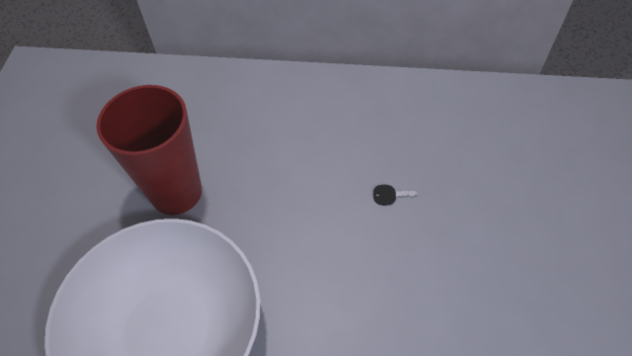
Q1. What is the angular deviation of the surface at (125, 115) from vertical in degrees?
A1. ~6 deg

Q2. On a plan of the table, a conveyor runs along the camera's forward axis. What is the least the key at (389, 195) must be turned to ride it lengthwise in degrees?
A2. ~88 deg

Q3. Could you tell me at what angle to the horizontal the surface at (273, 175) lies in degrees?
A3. ~0 deg

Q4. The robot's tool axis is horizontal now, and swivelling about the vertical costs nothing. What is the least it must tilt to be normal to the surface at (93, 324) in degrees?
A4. ~50 deg

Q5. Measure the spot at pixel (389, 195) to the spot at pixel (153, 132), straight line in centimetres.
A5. ~23 cm

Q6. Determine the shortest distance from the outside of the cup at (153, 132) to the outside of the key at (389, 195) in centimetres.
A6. ~17 cm

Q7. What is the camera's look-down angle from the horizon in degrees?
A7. ~57 deg

